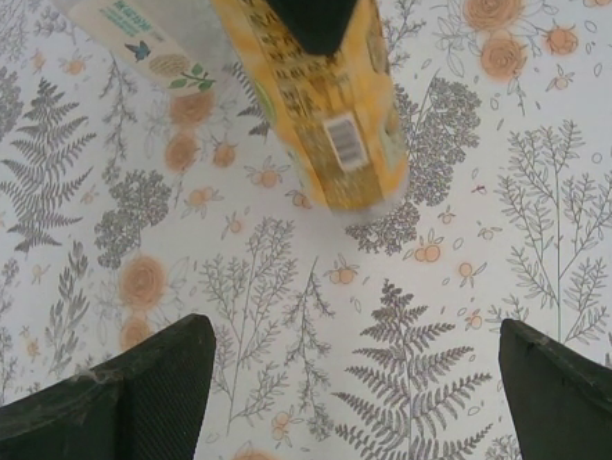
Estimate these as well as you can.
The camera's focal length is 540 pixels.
Q: Please tell me whether the surface at <101, 308> or the surface at <589, 283> is farther from the camera.
A: surface at <101, 308>
Q: Please tell me whether the surface at <572, 381> or the surface at <244, 226> is farther from the camera.
A: surface at <244, 226>
Q: Please tell me whether the surface at <598, 239> or the surface at <280, 0> is farther from the camera.
A: surface at <598, 239>
Q: Where along the depth axis is the surface at <128, 304>, counting from the camera (centimeters)? Digits only.
A: 42.7
Q: Estimate the real-world distance between the surface at <572, 381> and the surface at <598, 239>. (Unit: centimeters) Digits only.
A: 25.4
